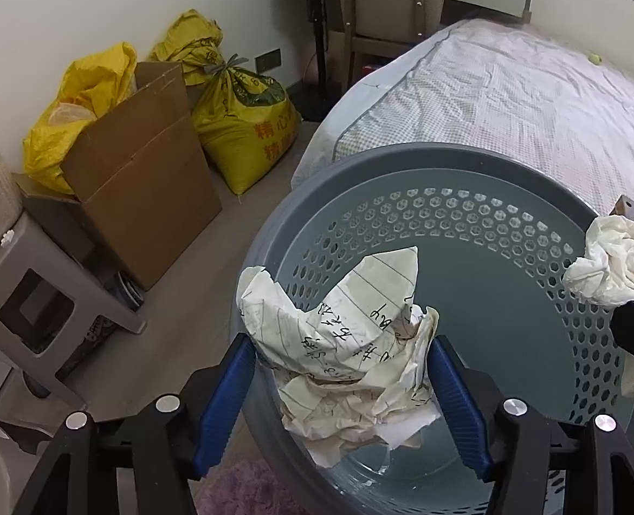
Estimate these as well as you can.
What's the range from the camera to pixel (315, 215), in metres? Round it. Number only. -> 0.21
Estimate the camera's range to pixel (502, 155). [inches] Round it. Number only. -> 9
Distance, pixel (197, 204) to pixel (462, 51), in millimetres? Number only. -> 894
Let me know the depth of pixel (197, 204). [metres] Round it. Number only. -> 1.00
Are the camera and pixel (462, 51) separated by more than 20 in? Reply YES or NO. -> YES
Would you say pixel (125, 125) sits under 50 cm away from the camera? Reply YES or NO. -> NO
